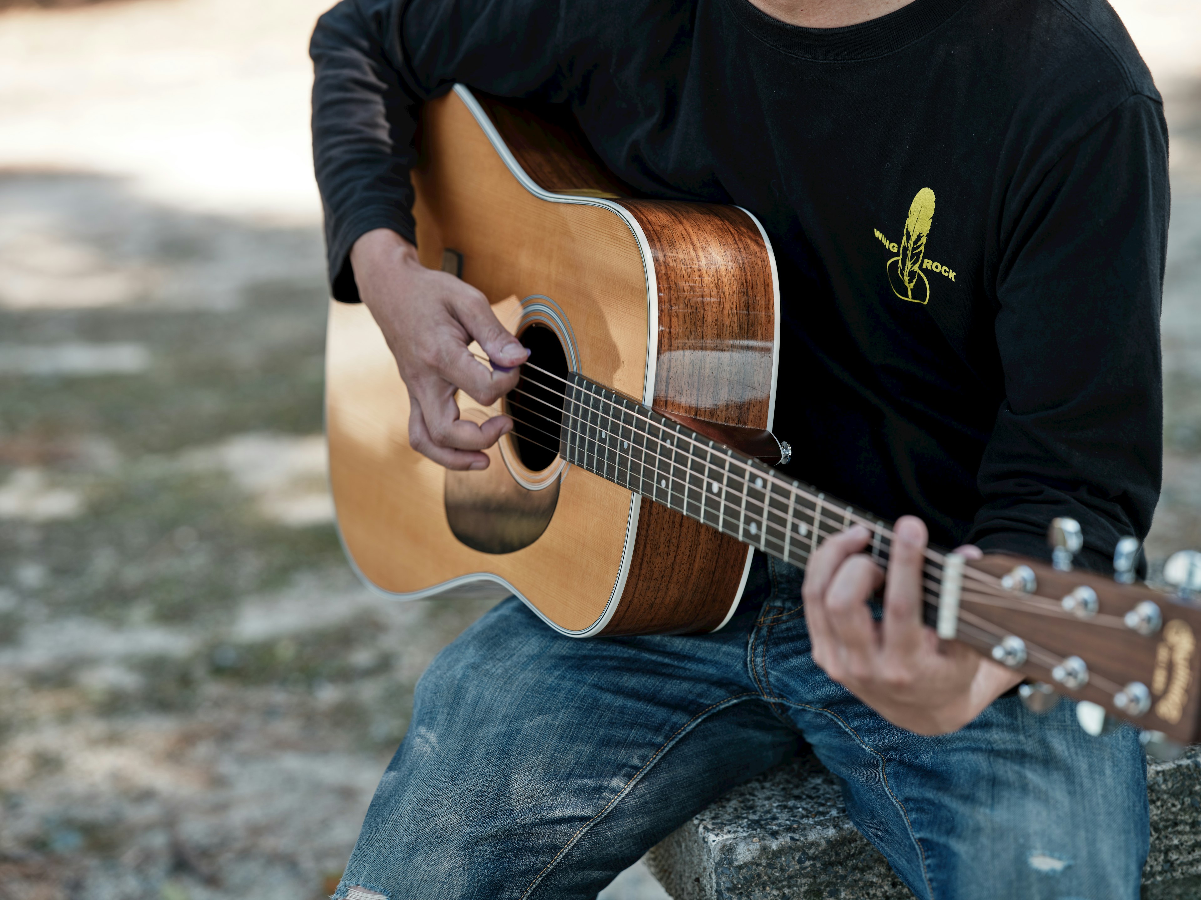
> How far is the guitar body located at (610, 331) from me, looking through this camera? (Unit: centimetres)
102.0
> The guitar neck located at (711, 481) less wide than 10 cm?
yes
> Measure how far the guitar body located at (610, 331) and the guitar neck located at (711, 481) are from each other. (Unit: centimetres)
14.4
